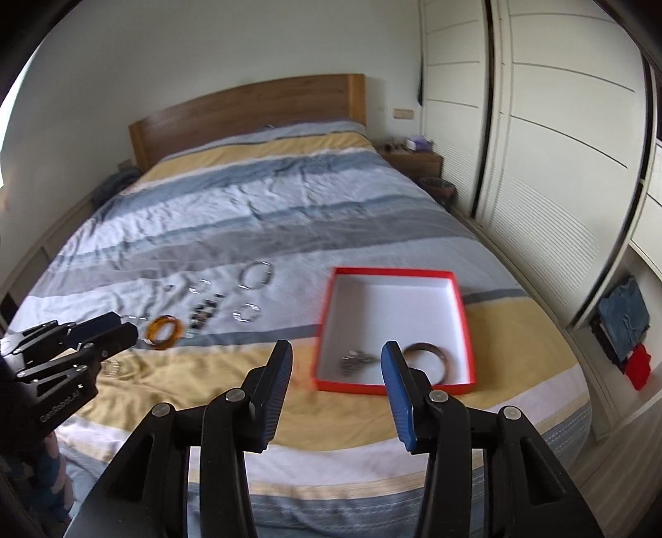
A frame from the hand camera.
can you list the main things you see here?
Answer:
a bed with a striped cover, a red-edged tray or box lid, some bracelets and other jewelry-like pieces, a nightstand, a wardrobe, some folded clothes and black gripper jaws.
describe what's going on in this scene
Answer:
this is a bedroom seen from a gripper camera, with black jaws reaching in toward the bed. several bracelet-like rings and shiny pieces are spread out on the covers, and a couple more items sit in a shallow white container with a red rim. pale wardrobe doors run along the right side, with some clothes on an open shelf.
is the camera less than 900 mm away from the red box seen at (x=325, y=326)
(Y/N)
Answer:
Y.
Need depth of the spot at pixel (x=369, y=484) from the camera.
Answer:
~207 mm.
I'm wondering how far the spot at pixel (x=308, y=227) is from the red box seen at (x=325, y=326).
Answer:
~318 mm.
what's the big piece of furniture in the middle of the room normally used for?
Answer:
sleeping and resting
